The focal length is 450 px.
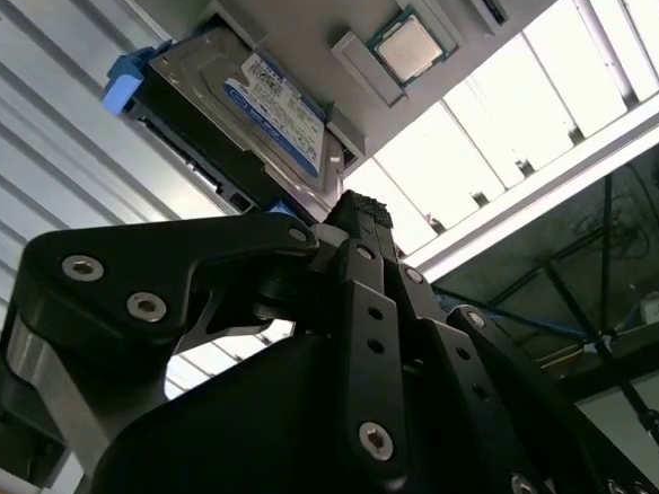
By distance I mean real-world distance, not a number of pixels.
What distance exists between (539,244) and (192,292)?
139.4cm

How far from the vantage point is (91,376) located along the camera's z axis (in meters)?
0.07

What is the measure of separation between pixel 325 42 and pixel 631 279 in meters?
1.46

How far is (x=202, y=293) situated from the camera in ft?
0.31

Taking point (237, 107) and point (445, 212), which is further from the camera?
point (445, 212)

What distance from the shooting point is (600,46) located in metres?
0.29

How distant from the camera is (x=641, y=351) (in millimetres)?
1521

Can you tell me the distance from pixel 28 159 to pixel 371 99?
0.875 feet

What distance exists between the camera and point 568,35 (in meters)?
0.29

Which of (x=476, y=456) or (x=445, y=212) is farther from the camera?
(x=445, y=212)

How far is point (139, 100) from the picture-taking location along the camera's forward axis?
0.532 feet

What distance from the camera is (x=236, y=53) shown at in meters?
0.23

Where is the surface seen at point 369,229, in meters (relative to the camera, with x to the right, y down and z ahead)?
(0.013, -0.006, 0.144)

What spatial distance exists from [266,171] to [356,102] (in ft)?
0.49

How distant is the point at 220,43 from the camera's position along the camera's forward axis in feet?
0.73

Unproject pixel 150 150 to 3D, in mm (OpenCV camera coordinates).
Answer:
(-135, -73, 337)

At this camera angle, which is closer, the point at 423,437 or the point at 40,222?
the point at 423,437
